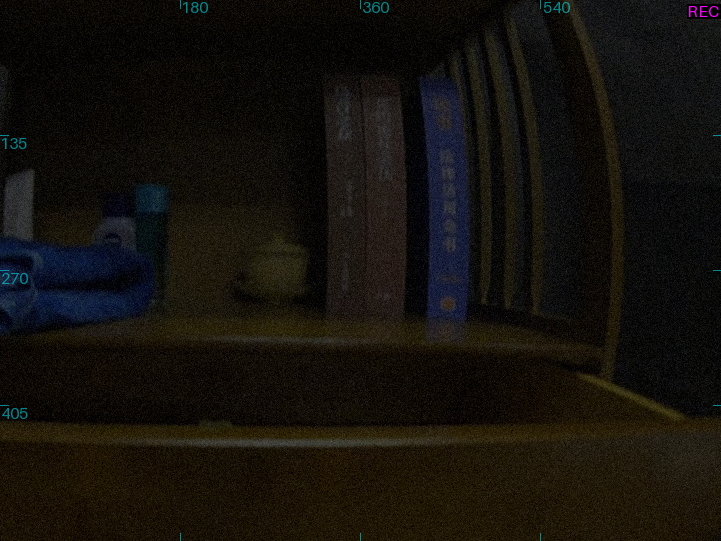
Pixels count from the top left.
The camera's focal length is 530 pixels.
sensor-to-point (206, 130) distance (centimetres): 63
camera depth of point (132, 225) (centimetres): 54
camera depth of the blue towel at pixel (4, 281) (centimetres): 28
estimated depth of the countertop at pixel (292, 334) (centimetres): 31
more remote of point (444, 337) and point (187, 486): point (444, 337)
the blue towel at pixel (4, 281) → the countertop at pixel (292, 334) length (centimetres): 18
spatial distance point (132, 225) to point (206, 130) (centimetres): 18
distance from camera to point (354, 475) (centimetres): 15
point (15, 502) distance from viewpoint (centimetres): 12
